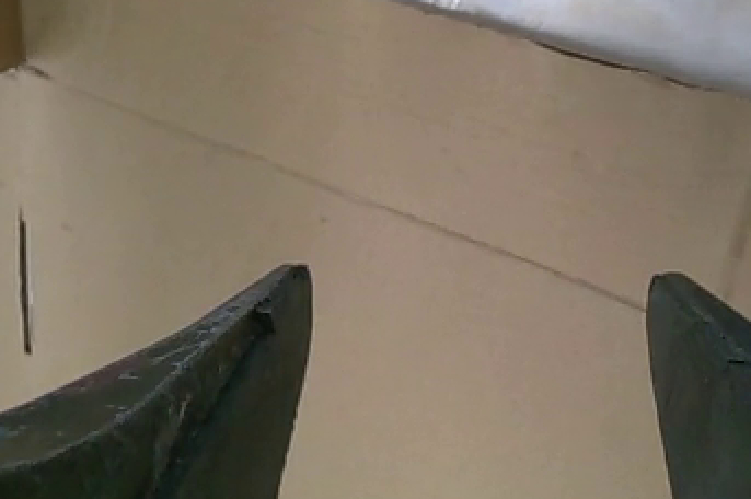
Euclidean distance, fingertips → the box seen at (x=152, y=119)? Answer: 0.175 meters
